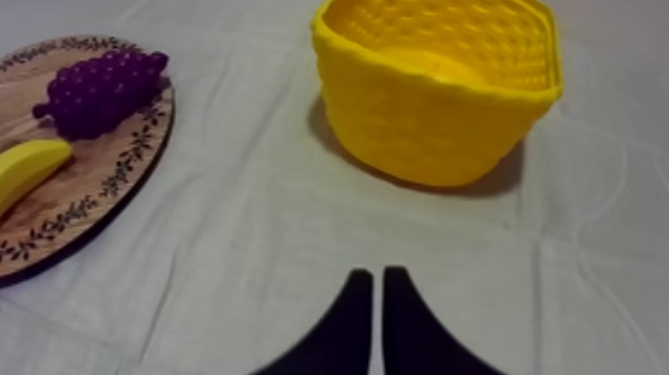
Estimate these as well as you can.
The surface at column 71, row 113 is three centimetres above the table.
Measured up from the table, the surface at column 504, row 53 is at four centimetres.
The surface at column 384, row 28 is three centimetres above the table.
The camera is twenty-six centimetres above the table.
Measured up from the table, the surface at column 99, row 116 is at two centimetres.
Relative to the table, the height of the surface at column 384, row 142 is four centimetres.
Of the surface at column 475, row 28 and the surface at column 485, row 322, the surface at column 485, row 322 is lower.
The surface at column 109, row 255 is zero centimetres above the table.
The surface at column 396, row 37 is two centimetres above the table.
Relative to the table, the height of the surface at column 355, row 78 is nine centimetres.
